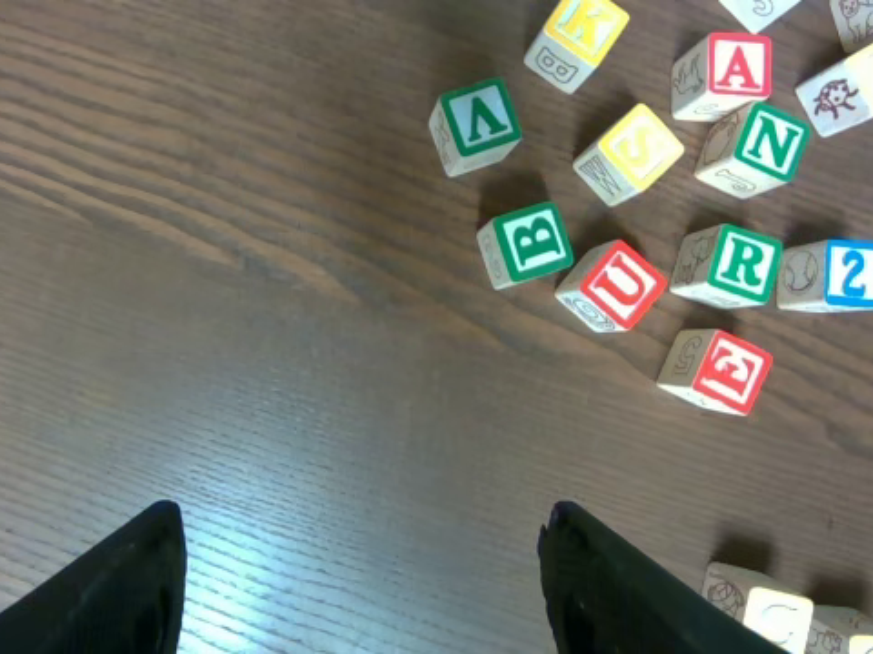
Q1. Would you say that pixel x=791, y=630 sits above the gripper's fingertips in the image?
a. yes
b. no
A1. b. no

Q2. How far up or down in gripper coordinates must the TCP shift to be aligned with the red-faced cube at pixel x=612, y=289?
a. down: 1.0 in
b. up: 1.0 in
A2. a. down: 1.0 in

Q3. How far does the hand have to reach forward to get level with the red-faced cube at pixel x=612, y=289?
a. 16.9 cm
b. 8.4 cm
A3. a. 16.9 cm

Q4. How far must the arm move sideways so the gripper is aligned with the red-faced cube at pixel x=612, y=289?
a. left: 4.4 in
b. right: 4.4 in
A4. b. right: 4.4 in

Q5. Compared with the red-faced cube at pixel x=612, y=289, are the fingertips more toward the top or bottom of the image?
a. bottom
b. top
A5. a. bottom

